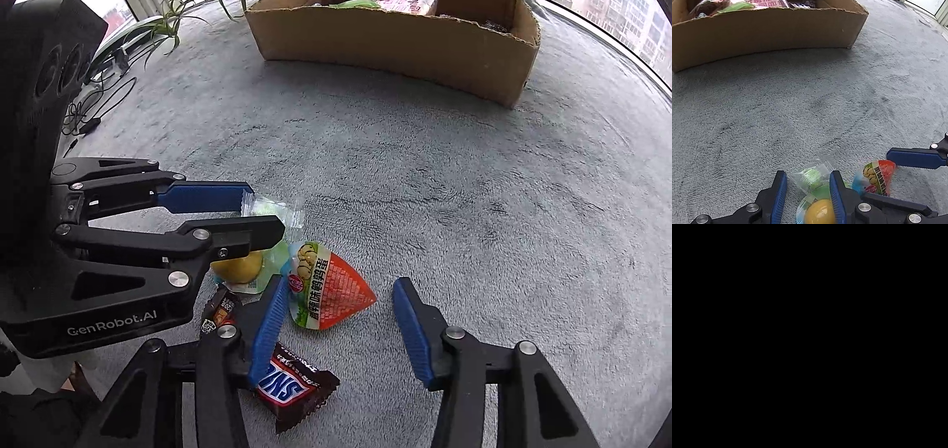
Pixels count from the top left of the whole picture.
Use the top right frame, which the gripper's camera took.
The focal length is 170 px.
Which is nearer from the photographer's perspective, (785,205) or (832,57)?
(785,205)

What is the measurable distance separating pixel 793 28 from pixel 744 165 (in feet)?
0.49

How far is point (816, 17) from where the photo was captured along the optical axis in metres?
0.17

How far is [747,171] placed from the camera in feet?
0.39

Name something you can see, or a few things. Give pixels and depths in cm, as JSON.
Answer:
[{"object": "yellow jelly cup", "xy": [819, 217], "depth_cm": 9.7}, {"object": "grey carpet", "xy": [729, 128], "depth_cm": 13.3}]

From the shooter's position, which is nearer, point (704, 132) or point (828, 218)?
point (828, 218)

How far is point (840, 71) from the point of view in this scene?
8.01 inches

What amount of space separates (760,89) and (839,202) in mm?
125

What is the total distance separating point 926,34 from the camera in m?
0.48

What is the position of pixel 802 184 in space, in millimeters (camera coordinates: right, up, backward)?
(-5, -54, -120)

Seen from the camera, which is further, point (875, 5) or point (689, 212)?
point (875, 5)

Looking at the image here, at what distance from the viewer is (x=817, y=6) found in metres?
0.30

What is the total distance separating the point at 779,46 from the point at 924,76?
26.7 centimetres

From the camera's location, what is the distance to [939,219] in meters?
0.06

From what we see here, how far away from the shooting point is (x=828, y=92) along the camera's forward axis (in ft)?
0.59

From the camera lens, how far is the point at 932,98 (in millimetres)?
237

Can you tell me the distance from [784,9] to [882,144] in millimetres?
167

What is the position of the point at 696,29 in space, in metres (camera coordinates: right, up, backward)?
(-0.106, 0.082, -0.120)
